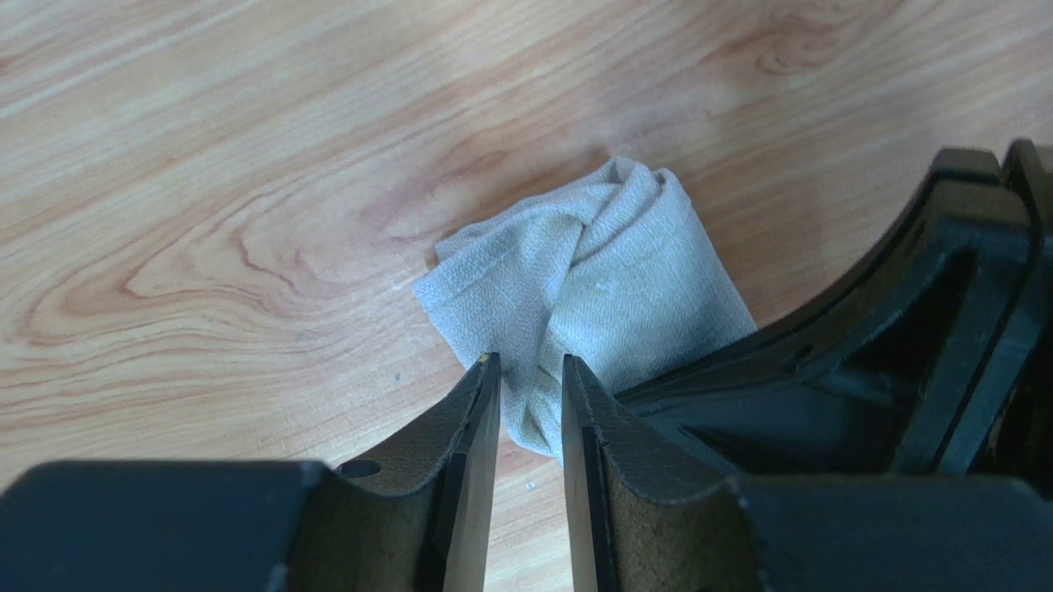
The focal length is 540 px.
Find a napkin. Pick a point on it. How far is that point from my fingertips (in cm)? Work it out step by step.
Where the fingertips would meet: at (531, 369), depth ≈ 14.9 cm
Napkin: at (592, 272), depth ≈ 14.8 cm
Ahead = object depth - fingertip depth = 14.8 - 14.9 = -0.1 cm
Right of the fingertips ≈ 1.7 cm
Down from the fingertips ≈ -2.7 cm
Distance = √(ahead² + right² + down²) = √((-0.1)² + 1.7² + (-2.7)²) = 3.2 cm
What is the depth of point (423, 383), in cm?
18.5
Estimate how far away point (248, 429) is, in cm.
18.7
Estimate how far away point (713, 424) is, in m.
0.13
